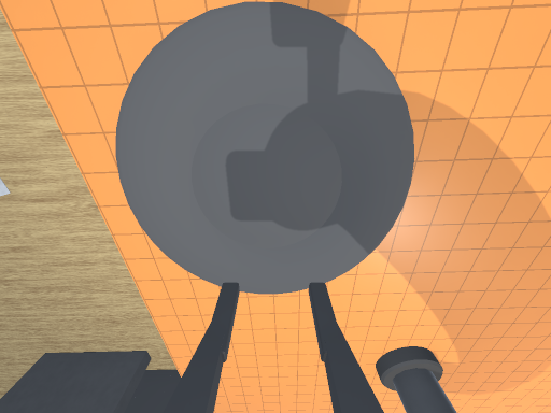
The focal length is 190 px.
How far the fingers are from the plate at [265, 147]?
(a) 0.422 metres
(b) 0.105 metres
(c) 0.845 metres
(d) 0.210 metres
b
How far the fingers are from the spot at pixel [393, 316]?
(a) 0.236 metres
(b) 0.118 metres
a
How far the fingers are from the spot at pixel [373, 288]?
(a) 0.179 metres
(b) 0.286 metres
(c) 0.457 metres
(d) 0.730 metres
a
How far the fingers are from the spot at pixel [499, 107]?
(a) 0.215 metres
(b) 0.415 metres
a
